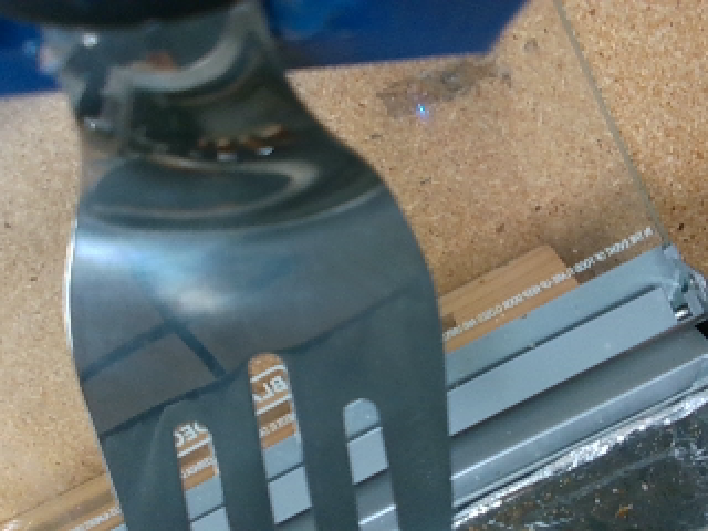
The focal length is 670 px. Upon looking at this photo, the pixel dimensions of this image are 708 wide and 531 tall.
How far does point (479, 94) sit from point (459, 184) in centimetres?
3.1

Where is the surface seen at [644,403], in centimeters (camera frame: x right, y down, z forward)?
(7.6, 3.8, 18.5)

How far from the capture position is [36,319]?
0.816 ft

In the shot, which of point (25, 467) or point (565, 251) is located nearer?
point (565, 251)

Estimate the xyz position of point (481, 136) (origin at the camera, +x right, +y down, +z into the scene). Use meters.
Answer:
(0.039, -0.043, 0.228)

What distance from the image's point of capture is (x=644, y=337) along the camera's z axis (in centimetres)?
18.9

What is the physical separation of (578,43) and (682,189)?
0.220 ft

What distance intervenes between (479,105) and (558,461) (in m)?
0.11

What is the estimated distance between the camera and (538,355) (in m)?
0.19

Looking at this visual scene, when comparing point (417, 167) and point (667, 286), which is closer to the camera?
point (667, 286)

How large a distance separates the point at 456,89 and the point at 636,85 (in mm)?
59

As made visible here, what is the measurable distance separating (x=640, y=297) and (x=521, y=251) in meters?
0.07

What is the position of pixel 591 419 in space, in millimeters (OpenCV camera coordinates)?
(63, 43, 188)

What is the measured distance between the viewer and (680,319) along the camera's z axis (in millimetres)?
188

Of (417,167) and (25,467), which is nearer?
(417,167)

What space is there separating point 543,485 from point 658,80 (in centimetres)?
13.5

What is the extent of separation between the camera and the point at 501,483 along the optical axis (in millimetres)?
192

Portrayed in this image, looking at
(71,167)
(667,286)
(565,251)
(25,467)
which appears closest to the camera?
(667,286)

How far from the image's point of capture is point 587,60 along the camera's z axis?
22.0cm

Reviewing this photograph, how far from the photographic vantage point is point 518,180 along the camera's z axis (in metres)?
0.24

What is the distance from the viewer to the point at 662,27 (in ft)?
0.71

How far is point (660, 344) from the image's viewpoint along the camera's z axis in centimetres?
18.9

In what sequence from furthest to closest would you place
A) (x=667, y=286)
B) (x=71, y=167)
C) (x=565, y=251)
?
(x=565, y=251) → (x=71, y=167) → (x=667, y=286)
